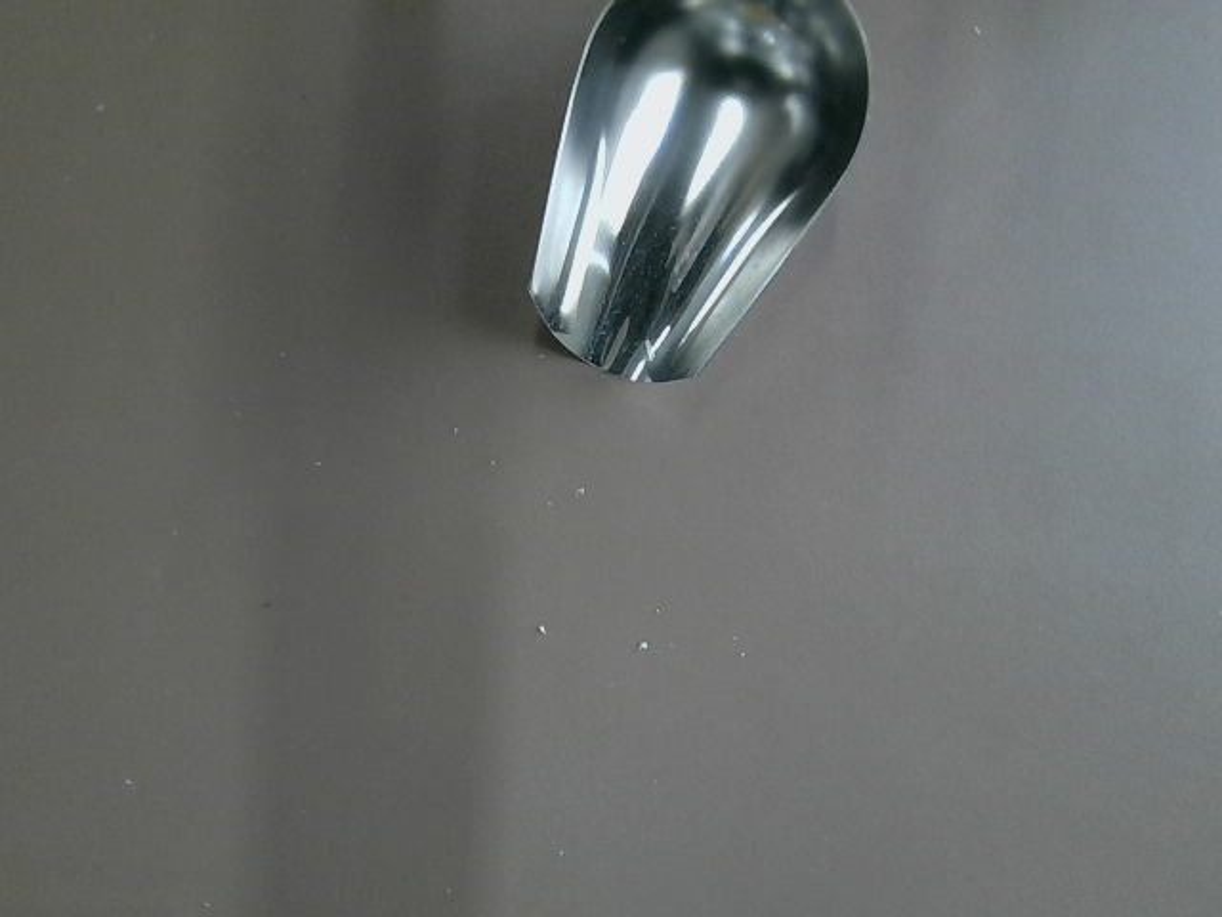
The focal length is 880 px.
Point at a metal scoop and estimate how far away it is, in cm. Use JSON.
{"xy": [715, 123], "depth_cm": 31.0}
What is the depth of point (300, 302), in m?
0.337
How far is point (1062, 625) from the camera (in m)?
0.340
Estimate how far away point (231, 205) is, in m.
0.336
